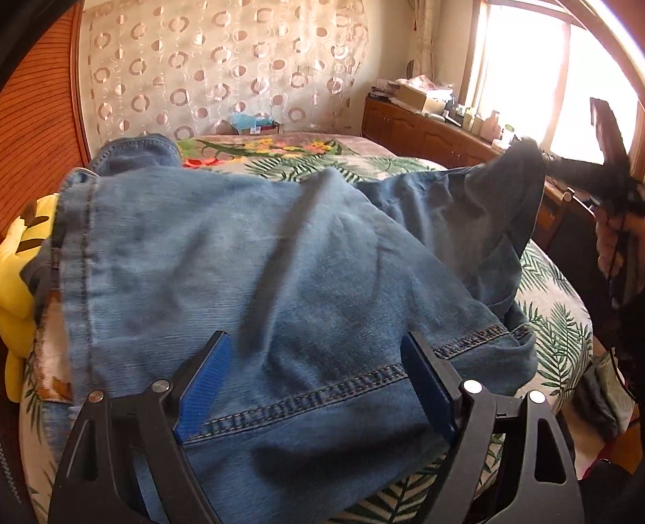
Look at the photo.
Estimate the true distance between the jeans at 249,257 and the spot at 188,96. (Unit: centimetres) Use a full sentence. The actual distance between the jeans at 249,257 and the spot at 188,96 is close to 196.7 cm.
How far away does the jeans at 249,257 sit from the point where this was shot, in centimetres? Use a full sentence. The depth of the jeans at 249,257 is 15.5 cm.
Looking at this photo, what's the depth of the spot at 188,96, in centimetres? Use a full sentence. Along the camera's viewing axis, the spot at 188,96 is 137.5 cm out.
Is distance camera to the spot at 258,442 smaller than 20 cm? yep
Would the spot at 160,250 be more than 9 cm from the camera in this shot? yep
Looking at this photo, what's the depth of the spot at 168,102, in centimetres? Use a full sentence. The camera sees the spot at 168,102 at a depth of 133.0 cm.
